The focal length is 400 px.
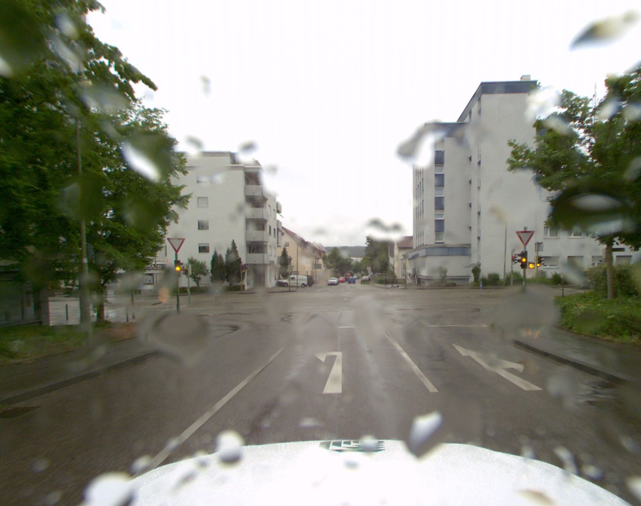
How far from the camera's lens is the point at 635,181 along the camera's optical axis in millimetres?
12294

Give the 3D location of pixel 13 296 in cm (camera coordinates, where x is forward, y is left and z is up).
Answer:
(1632, 1187, -172)

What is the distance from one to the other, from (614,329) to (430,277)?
132 feet

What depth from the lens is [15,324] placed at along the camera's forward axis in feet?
52.6

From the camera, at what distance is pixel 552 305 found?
47.5 feet

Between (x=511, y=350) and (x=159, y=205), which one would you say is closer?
(x=511, y=350)

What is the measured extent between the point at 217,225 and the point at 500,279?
107ft

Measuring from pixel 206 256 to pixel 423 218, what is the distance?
2771cm

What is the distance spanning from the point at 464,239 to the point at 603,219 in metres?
36.2

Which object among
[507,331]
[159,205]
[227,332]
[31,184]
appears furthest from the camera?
[159,205]

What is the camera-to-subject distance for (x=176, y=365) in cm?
840

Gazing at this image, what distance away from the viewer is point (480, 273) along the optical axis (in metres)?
43.2

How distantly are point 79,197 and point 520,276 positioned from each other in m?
39.3

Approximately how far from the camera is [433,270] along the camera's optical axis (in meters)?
48.8

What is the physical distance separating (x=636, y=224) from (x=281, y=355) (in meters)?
11.5

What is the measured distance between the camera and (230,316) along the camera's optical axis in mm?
23754

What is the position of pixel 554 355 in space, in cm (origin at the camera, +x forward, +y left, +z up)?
(782, -486, -210)

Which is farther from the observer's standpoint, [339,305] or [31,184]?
[339,305]

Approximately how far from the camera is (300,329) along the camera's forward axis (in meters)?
15.1

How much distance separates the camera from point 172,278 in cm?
4746

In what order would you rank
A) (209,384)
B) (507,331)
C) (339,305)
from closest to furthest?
(209,384) → (507,331) → (339,305)

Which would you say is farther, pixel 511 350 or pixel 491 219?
pixel 491 219

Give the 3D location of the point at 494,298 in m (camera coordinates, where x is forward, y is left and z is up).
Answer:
(29.35, -13.30, -3.39)
